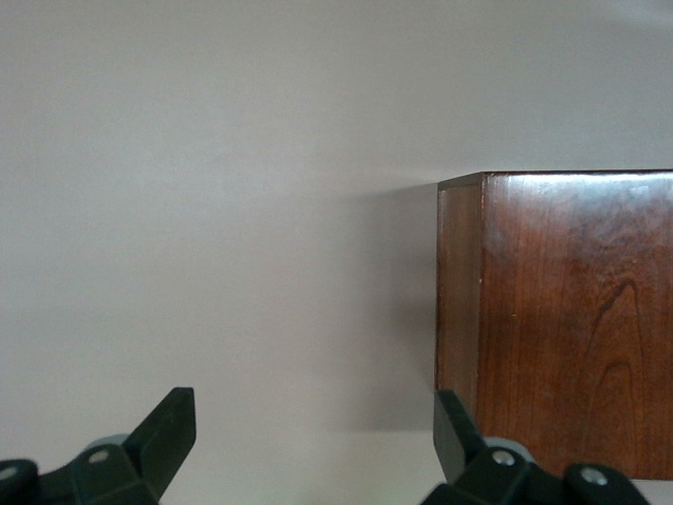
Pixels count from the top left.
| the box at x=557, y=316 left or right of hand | right |
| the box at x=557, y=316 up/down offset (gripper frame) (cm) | down by 2.4 |
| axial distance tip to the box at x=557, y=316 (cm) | 26.7 |
